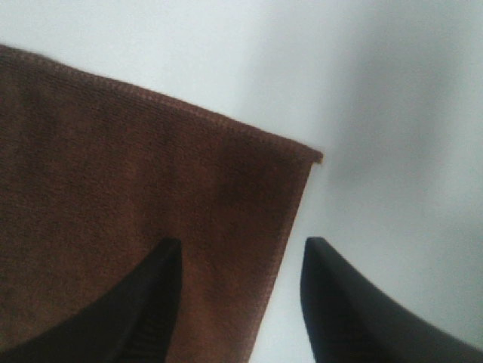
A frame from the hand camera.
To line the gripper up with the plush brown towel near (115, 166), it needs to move 56 mm left.
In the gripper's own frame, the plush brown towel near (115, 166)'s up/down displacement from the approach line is 12 mm up.
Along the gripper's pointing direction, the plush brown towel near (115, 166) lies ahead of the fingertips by 59 mm.
